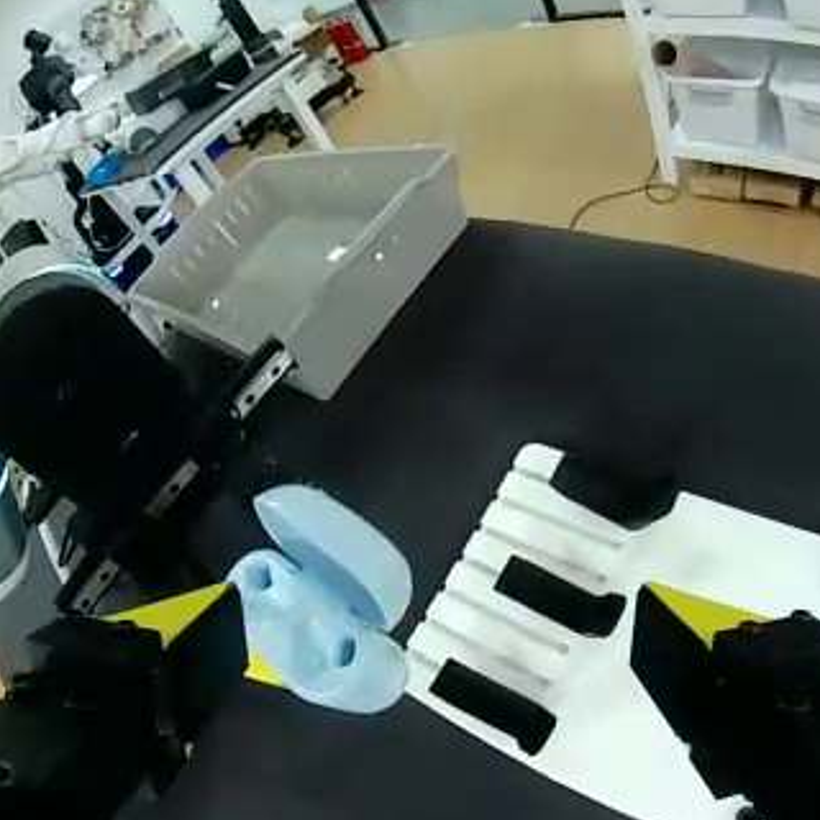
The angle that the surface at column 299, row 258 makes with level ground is 2 deg.
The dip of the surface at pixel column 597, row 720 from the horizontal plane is 1 deg.
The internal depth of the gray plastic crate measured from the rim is 8 centimeters.
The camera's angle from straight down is 44 deg.
